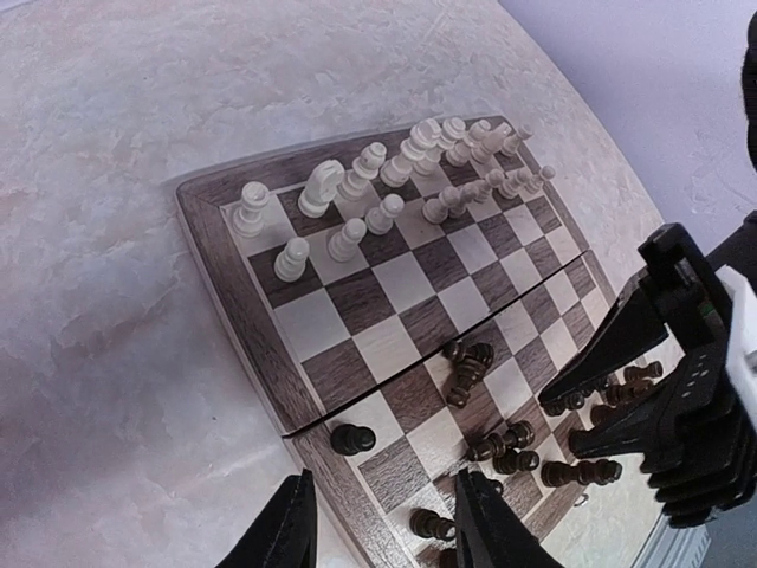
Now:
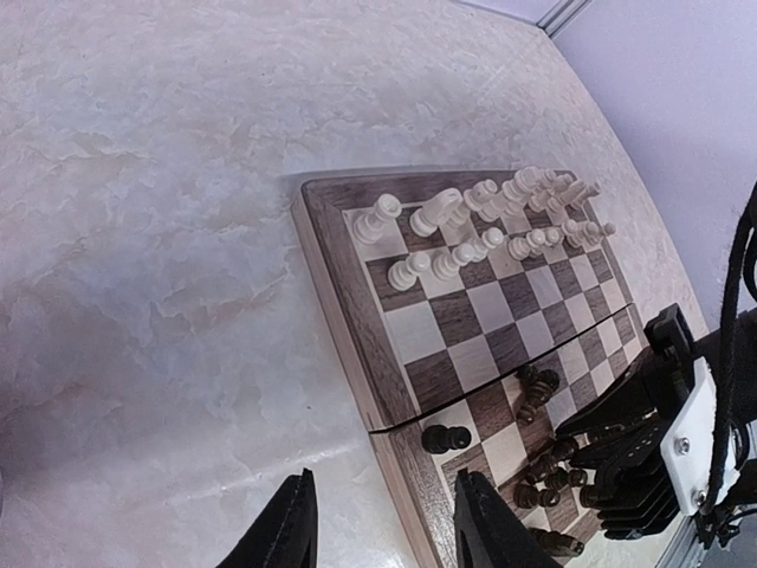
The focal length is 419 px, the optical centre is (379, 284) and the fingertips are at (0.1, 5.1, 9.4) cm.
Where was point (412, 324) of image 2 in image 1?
[307, 317]
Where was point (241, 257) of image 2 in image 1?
[130, 274]
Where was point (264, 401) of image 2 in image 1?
[167, 418]
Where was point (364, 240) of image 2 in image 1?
[245, 234]
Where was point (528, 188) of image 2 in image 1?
[427, 144]
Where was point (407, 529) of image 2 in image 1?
[339, 534]
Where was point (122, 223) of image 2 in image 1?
[18, 262]
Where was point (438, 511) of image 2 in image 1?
[361, 516]
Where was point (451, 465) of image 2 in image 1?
[370, 465]
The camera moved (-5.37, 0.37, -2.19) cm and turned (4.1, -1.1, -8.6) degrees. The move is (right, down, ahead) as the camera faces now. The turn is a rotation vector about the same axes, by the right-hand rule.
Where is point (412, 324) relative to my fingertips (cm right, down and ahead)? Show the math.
Match in image 1: (307, 317)
Lens distortion: small
Corrected for the turn = (307, 317) rotated by (-4.1, 1.1, 8.6) degrees = (308, 336)
Shift in x = 308 − 412 = -104 px
Pixels from centre = 308 − 379 = -71 px
Depth = (focal length × move right − pixels from centre × move ahead) / shift = (419 × (-5.37) − (-71) × (-2.19)) / (-104) = (-2250.03 − 155.49) / (-104) = -2405.52 / (-104) = 23.1 cm
Right of the camera = (x − centre x) × depth / focal length = (412 − 379) × 23.1 / 419 = 1.8 cm
Down from the camera = (y − centre y) × depth / focal length = (324 − 284) × 23.1 / 419 = 2.2 cm
From the fingertips = (right, down, depth) − fingertips = (1.8, 2.2, 23.1) − (0.1, 5.1, 9.4) = (1.7, -2.9, 13.7) cm
If I closed now, would that point be between the fingertips? no
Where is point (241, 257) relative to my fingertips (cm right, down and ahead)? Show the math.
Match in image 1: (130, 274)
Lens distortion: too large to triangulate
Depth by eye ≈ 22.5 cm
Right of the camera ≈ -7.7 cm
Down from the camera ≈ -1.5 cm
From the fingertips = (right, down, depth) − fingertips = (-7.7, -1.5, 22.5) − (0.1, 5.1, 9.4) = (-7.8, -6.6, 13.1) cm
If I closed now, would that point be between the fingertips? no
